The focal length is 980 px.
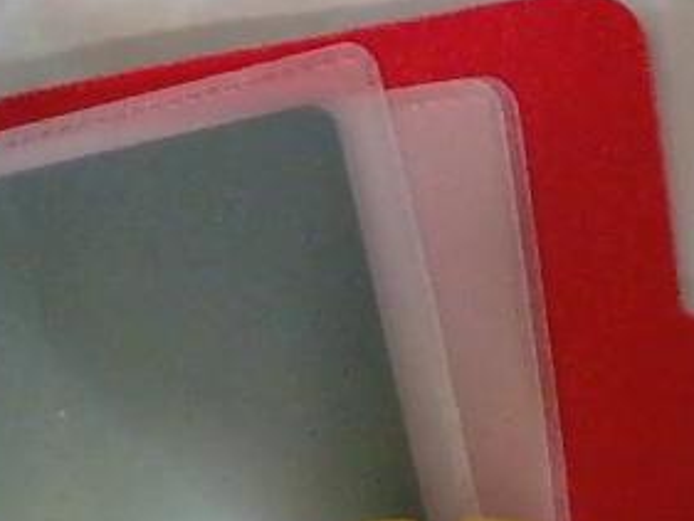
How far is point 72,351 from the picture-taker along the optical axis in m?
0.110

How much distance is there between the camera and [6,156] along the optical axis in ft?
0.370

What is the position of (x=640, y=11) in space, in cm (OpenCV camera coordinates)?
(2.5, -2.2, 8.1)

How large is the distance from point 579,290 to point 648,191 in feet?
0.035

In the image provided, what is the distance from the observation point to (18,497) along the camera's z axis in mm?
115

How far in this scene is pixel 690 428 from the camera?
0.269 ft

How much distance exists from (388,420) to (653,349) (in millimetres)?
26

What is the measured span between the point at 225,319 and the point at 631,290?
0.041 metres

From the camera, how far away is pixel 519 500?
90mm

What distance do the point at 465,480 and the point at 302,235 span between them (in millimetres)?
28

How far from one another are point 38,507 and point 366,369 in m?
0.045

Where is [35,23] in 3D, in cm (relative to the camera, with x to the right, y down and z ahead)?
(-3.6, -2.7, 11.4)

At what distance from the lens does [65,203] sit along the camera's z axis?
0.108 m

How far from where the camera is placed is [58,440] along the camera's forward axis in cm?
11.2

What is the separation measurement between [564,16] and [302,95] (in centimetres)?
2.6

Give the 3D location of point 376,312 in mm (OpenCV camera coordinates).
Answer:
(3, 5, 93)

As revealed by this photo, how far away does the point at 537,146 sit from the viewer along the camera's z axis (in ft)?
0.281

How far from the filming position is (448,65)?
0.292ft
